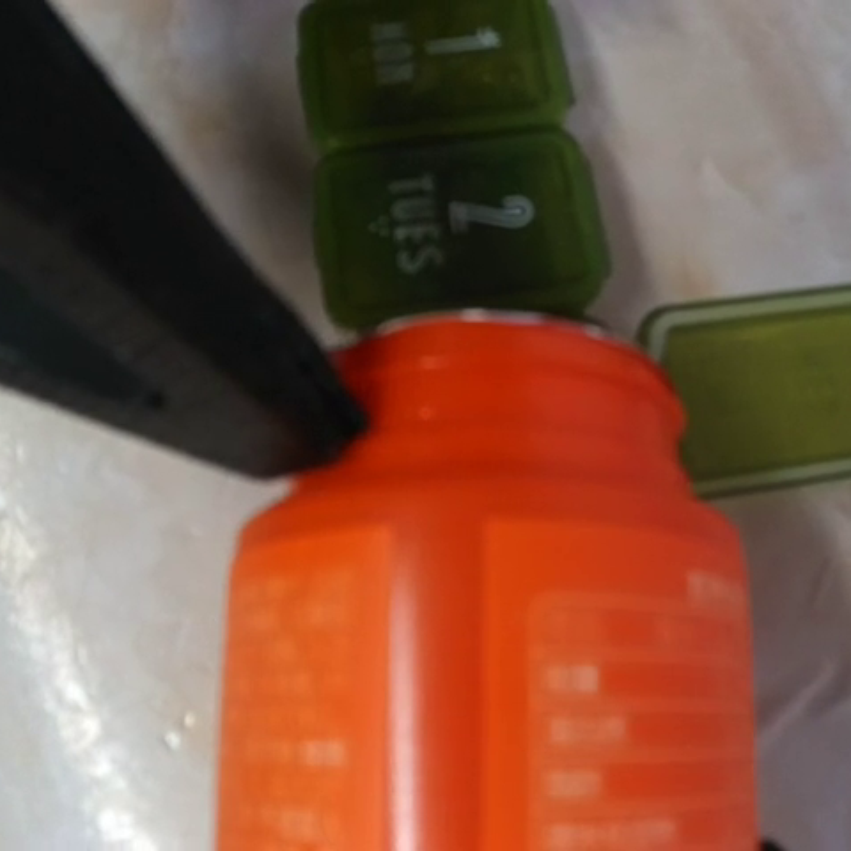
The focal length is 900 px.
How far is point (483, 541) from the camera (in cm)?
6.7
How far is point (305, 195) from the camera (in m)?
0.154
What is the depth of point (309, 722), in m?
0.066
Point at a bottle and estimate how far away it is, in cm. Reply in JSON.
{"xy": [488, 651], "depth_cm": 6.4}
